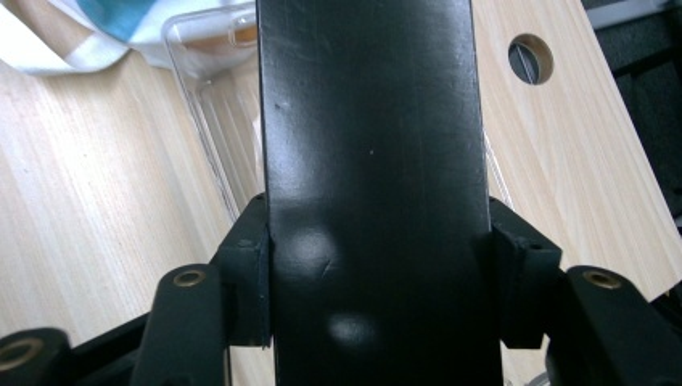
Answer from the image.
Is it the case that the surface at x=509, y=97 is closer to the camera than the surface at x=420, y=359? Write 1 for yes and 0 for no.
0
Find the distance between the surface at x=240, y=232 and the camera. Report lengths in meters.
Roughly 0.077 m
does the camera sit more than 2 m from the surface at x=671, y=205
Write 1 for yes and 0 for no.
0
